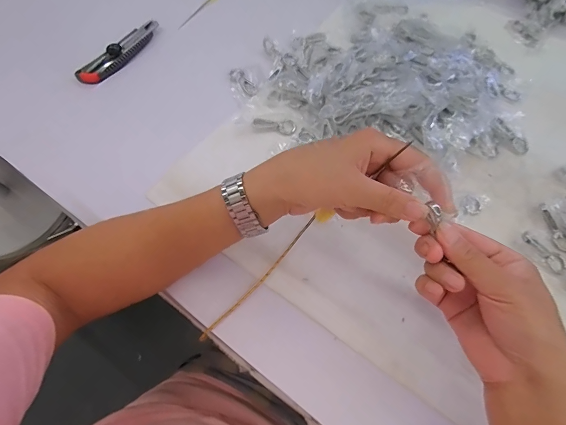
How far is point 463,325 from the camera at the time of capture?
28.8 centimetres

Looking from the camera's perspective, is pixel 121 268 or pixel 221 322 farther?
pixel 221 322

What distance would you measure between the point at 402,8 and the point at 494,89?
21.4 cm

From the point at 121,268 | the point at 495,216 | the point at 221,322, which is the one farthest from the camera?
the point at 495,216

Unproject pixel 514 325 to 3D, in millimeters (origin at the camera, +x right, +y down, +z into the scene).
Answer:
(161, 79, 237)

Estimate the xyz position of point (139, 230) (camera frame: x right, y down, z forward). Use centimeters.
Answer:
(-13.1, 1.6, 31.2)

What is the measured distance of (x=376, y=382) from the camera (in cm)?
35.9

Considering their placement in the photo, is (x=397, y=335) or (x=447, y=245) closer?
(x=447, y=245)

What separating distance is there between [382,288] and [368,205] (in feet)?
0.366

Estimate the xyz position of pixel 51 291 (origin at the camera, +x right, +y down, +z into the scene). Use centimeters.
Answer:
(-20.3, 7.0, 30.0)

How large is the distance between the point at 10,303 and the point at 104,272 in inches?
2.81

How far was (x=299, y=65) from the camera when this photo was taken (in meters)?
0.499

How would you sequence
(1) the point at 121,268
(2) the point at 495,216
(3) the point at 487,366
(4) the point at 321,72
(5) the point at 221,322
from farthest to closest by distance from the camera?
(4) the point at 321,72 → (2) the point at 495,216 → (5) the point at 221,322 → (1) the point at 121,268 → (3) the point at 487,366

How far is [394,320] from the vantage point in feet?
1.132

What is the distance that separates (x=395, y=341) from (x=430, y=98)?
281 mm

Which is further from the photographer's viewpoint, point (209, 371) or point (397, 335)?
point (209, 371)

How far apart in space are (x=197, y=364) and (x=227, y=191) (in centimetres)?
33.9

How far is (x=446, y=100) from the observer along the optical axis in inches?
16.18

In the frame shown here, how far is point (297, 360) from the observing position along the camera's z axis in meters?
0.374

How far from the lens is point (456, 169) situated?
425 mm

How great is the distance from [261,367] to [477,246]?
0.251 metres

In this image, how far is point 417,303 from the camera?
0.354 meters

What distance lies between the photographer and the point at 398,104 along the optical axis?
1.325 ft
